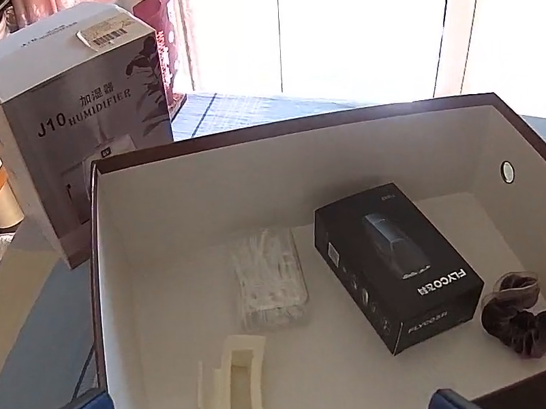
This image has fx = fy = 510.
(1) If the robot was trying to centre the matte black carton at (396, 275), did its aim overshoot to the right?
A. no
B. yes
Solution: A
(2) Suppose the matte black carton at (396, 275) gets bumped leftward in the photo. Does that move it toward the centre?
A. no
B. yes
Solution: B
